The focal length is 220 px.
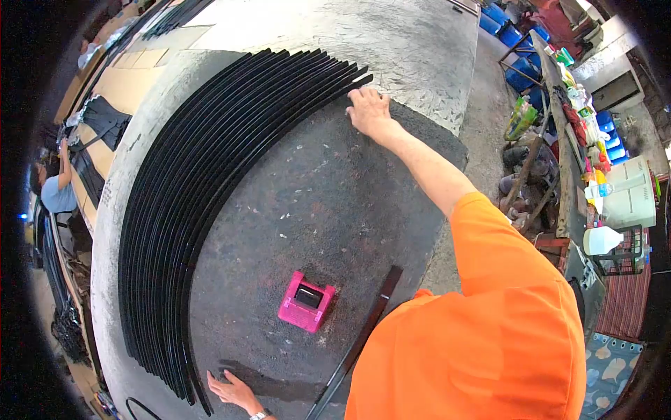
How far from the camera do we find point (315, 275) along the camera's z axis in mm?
462

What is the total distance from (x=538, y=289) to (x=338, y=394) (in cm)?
54.3

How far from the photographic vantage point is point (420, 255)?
1.602ft

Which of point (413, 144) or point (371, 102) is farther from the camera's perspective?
point (371, 102)

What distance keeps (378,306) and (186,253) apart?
0.492 metres

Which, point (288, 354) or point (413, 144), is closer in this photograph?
point (413, 144)

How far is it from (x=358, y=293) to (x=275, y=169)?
0.345 meters

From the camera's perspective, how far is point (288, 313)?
0.413m

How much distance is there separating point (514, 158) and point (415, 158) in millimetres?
1653

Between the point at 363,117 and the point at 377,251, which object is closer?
the point at 363,117

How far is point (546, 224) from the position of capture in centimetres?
143.3

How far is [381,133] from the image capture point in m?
0.418

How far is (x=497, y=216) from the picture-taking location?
25.4cm

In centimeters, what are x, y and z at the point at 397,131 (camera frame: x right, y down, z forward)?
(8.4, -17.0, 40.3)

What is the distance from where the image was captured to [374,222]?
1.599 feet

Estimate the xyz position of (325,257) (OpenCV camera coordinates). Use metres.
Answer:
(-0.066, 0.091, 0.470)

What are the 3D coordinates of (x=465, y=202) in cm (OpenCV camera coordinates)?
(16.6, -2.1, 29.3)

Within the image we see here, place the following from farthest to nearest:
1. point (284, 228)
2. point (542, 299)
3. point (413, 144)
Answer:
point (284, 228) → point (413, 144) → point (542, 299)

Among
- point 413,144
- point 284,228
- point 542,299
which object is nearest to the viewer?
point 542,299

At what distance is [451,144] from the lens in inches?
20.67

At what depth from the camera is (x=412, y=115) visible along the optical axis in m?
0.524

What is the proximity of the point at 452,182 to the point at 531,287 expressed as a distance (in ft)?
0.740

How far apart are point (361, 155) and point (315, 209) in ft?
0.553
